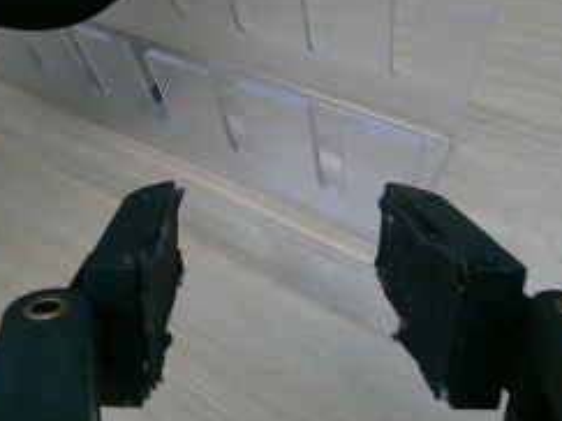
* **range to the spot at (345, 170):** 170 mm.
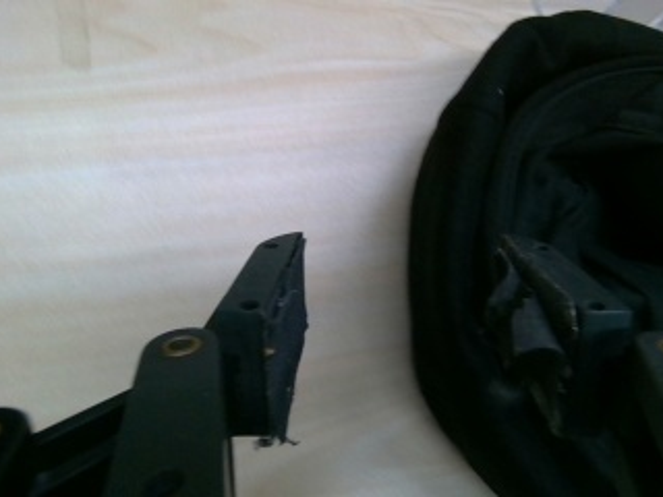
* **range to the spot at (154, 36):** 184 mm.
